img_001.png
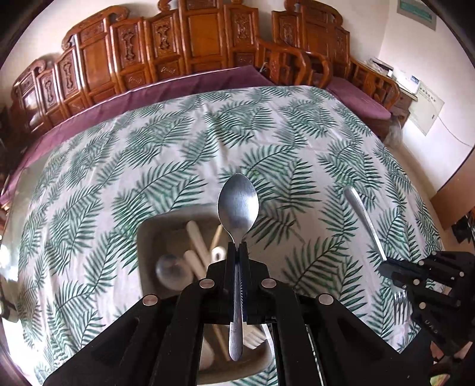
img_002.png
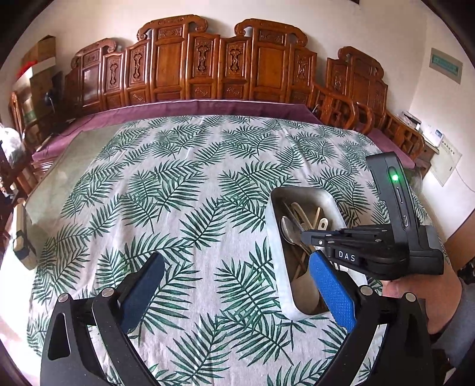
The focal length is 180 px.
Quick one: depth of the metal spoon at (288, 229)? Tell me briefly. Approximately 27.7 cm.
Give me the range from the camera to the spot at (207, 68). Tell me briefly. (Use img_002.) Looks like 98.9 cm.
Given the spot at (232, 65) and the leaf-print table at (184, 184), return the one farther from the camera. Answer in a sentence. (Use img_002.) The spot at (232, 65) is more distant.
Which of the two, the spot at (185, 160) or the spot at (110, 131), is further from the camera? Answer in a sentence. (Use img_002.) The spot at (110, 131) is more distant.
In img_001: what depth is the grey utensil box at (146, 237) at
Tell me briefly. 21.3 cm from the camera.
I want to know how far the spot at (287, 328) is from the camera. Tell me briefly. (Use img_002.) Maybe 20.1 cm.
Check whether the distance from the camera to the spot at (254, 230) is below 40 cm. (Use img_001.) yes
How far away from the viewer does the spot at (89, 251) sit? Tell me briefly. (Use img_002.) Depth: 24.0 cm.
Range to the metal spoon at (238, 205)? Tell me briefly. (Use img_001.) Somewhere near 13.5 cm.
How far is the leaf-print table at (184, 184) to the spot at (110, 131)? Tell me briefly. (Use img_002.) Around 46.7 cm.
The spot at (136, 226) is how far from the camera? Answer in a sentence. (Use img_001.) It's roughly 26.4 cm from the lens.
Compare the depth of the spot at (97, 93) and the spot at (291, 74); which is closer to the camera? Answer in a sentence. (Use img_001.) That's the spot at (291, 74).
